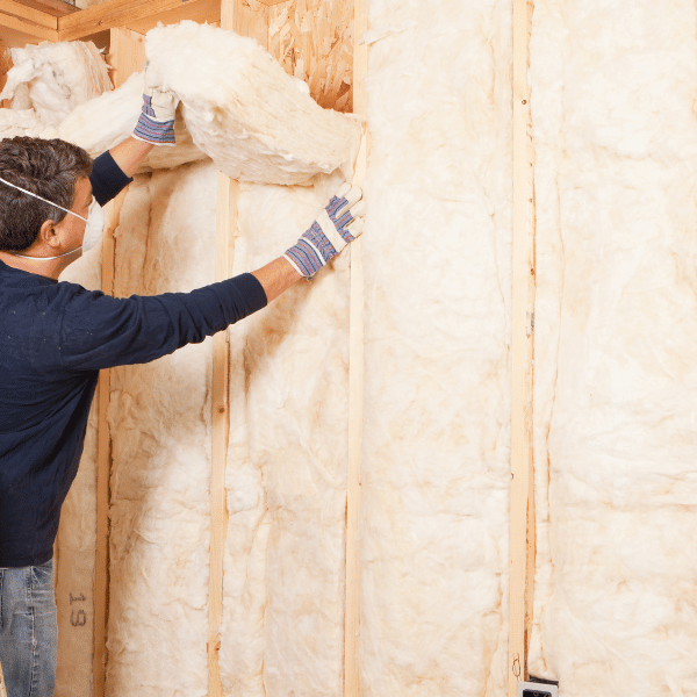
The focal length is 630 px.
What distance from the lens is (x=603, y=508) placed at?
1454 mm

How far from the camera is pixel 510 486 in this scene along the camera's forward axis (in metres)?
1.57

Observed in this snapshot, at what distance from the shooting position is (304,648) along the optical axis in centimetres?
183

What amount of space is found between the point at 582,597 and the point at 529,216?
0.93 m

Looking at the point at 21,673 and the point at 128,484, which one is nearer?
the point at 21,673

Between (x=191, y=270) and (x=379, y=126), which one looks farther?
(x=191, y=270)

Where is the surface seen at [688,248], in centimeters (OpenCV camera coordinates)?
(76, -22, 140)

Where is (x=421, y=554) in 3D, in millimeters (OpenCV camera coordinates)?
(188, 535, 1627)

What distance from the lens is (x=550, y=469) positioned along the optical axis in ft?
5.13

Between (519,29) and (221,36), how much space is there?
732 mm

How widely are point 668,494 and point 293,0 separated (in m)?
1.84

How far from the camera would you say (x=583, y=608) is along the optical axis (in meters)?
1.48

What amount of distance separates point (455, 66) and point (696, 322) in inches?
34.2

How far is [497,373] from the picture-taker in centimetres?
159

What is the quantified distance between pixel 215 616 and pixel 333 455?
669 millimetres

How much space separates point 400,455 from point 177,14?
171cm

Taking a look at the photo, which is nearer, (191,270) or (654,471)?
(654,471)

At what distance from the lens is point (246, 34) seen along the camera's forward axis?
200 cm

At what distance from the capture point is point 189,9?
216cm

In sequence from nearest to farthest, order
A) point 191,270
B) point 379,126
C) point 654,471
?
point 654,471 → point 379,126 → point 191,270

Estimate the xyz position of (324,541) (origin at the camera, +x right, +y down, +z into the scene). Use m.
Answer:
(-0.07, 0.56, 1.80)

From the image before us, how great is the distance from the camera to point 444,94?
164cm

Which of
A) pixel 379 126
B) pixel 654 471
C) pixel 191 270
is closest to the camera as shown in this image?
pixel 654 471
